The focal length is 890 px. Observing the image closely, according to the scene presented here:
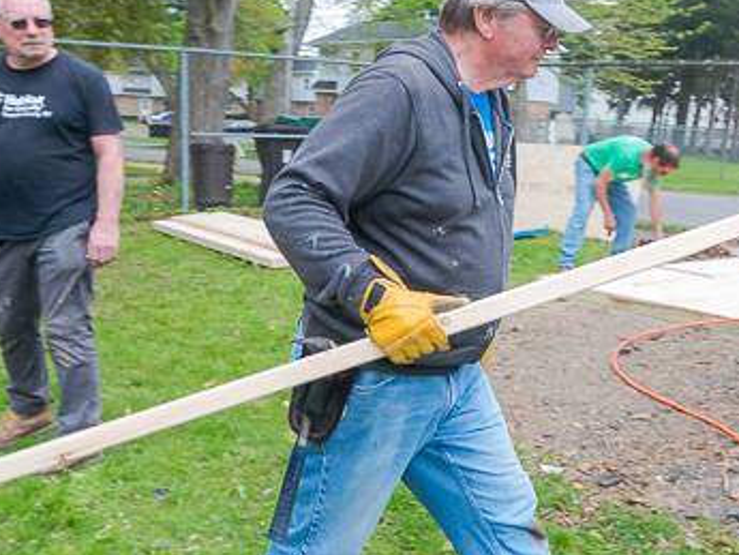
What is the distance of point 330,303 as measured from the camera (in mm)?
2175

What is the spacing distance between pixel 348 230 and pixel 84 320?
2.60m

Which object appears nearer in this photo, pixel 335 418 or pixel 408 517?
pixel 335 418

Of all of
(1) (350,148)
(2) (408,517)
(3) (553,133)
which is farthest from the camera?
(3) (553,133)

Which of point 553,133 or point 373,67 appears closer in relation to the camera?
point 373,67

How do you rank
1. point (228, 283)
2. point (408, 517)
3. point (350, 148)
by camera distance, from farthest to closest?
point (228, 283)
point (408, 517)
point (350, 148)

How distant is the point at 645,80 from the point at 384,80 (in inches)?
490

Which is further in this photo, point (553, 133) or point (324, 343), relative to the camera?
point (553, 133)

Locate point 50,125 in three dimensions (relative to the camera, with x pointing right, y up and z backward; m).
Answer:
(-1.41, 0.69, -4.31)

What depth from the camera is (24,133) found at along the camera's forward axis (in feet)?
14.1

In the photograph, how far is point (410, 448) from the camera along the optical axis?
2.26 m

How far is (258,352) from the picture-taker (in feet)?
20.3

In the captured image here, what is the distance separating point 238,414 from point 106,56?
1359 cm

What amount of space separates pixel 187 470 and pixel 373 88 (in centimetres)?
272

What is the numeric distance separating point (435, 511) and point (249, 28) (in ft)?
107

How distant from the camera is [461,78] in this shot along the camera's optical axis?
2.22 meters

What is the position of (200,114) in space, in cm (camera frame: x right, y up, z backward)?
(-235, 234, -1328)

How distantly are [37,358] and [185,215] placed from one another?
703cm

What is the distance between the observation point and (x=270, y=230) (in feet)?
6.91

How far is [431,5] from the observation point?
50.7ft

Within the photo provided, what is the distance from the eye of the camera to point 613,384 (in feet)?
17.4

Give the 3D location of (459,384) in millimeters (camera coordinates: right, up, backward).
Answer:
(241, -280, -2318)

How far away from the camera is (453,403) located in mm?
2309
